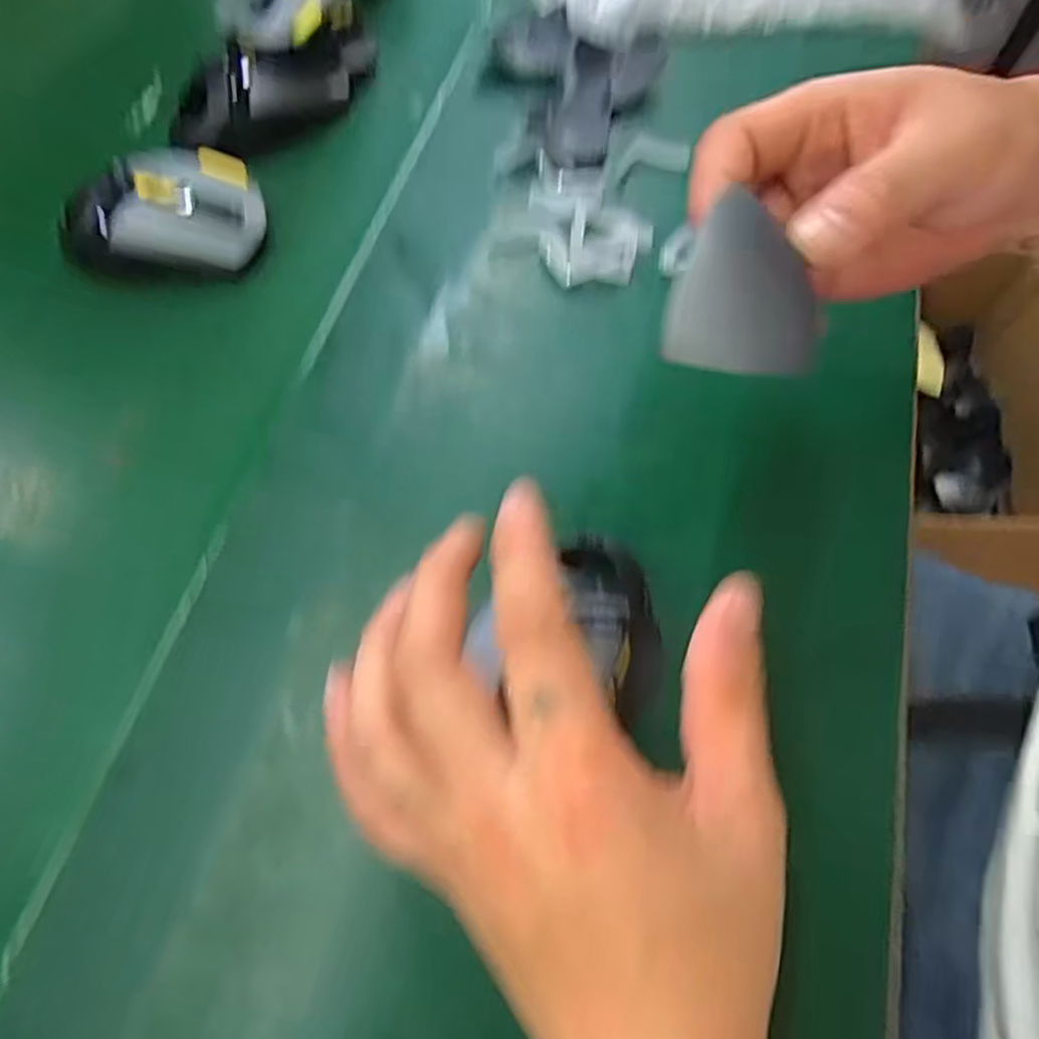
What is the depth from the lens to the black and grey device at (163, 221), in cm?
39.0
